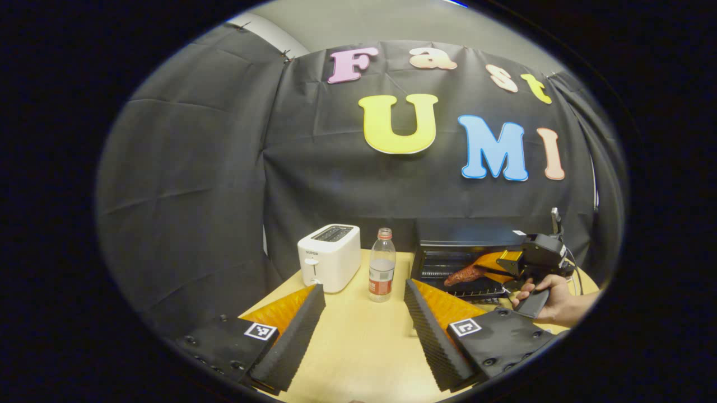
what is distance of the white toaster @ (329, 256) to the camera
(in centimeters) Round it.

44 cm

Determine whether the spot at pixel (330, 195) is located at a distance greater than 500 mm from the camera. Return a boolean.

true

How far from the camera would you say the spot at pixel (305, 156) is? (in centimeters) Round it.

78 cm

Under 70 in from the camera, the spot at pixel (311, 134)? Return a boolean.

true

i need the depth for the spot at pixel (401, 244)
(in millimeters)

768 mm

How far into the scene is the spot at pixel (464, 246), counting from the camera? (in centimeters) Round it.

35 cm

